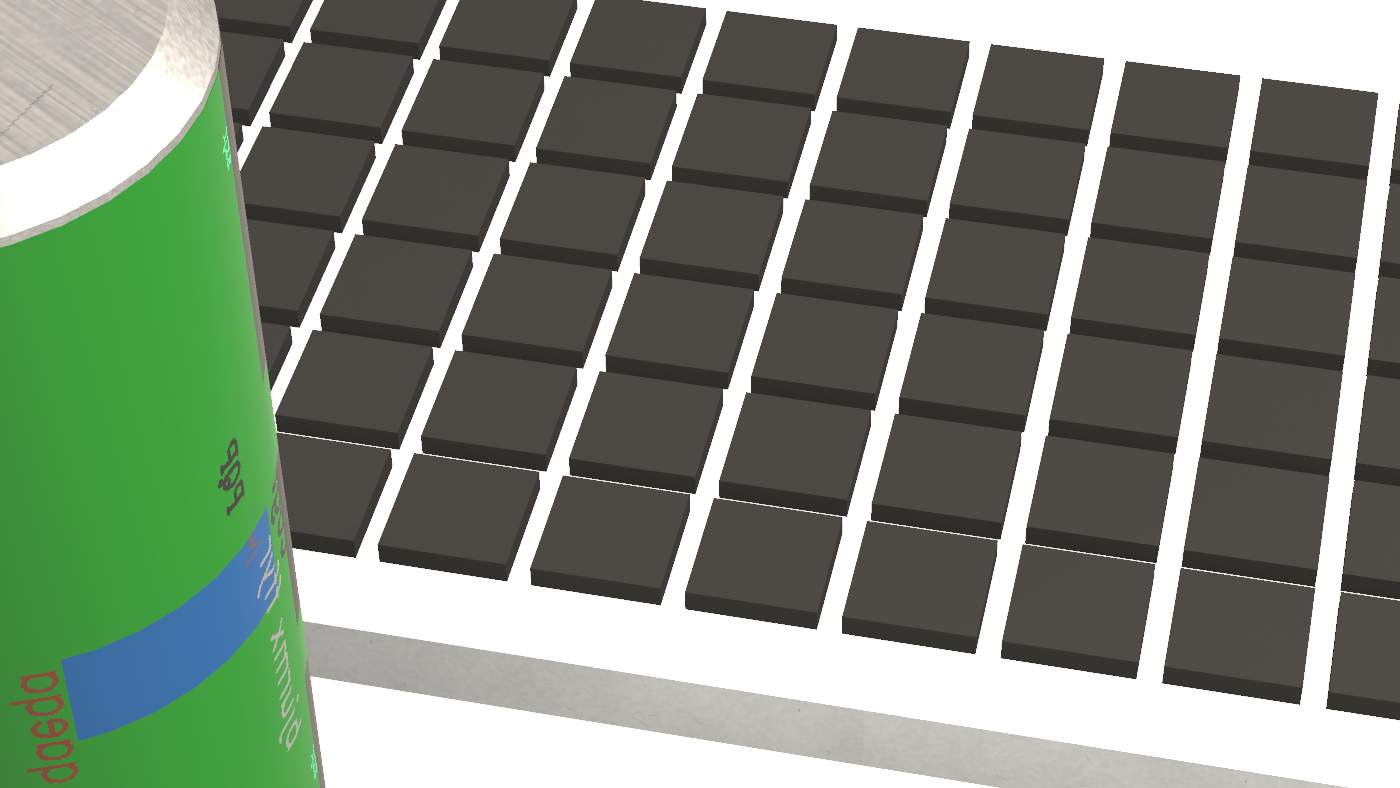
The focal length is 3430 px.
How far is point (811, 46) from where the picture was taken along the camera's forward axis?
48.2 cm

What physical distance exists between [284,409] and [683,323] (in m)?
0.05

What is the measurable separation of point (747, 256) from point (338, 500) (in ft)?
0.22

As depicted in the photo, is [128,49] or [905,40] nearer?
[128,49]

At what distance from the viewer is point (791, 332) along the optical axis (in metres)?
0.44

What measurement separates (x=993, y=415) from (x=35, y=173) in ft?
0.57

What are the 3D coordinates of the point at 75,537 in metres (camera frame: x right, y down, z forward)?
(-0.056, 0.013, 0.309)

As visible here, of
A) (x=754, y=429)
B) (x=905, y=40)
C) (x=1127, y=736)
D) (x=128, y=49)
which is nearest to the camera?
(x=128, y=49)

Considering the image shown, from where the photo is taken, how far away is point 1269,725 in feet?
1.30

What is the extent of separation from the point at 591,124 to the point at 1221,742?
13.2cm

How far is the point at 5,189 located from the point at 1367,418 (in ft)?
0.66

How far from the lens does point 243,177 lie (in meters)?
0.46

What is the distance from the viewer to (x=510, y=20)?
488 millimetres

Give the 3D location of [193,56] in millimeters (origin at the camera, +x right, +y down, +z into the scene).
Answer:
(-44, -29, 298)

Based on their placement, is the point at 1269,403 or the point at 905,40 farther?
the point at 905,40

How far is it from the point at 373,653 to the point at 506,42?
10.8 centimetres

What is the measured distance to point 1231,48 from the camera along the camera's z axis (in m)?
0.51

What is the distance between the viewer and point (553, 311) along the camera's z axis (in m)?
0.44

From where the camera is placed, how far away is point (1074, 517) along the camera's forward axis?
16.36 inches

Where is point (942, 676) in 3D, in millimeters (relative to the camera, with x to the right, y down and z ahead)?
(28, 33, 401)

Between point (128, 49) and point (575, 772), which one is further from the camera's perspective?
point (575, 772)

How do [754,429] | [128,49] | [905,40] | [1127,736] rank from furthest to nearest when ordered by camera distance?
[905,40], [754,429], [1127,736], [128,49]

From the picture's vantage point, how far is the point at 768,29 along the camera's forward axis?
1.592ft
